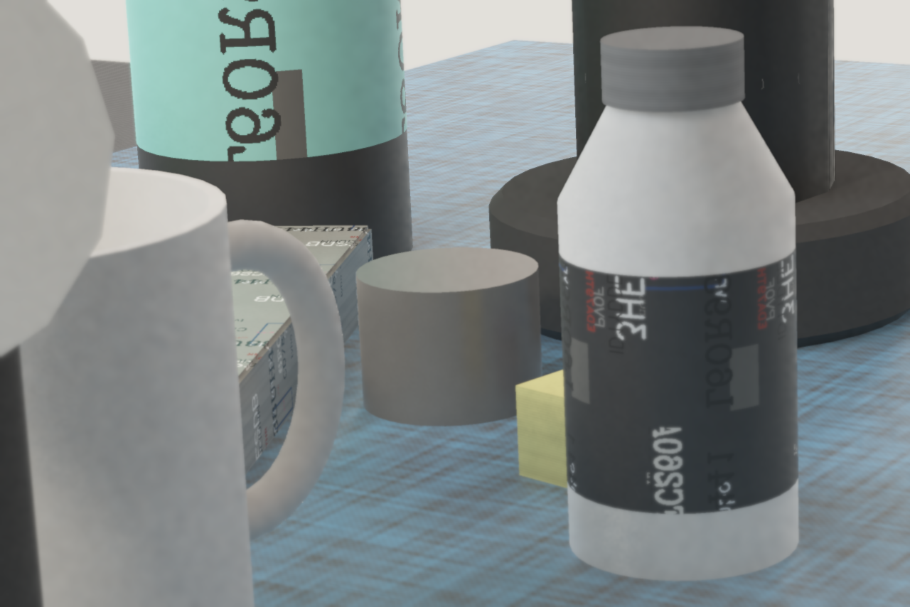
The nearer to the camera, of the bottle at (679, 320) and the mug at (168, 404), is the mug.
The nearer to the camera, of point (50, 535) and point (256, 552), is point (50, 535).
The nearer to the camera, of point (872, 109) and the cylinder at (448, 334), is the cylinder at (448, 334).
The nearer to the camera, of point (247, 455) and point (623, 394), is point (623, 394).
The nearer to the camera, of point (420, 332) and point (342, 163), is point (420, 332).
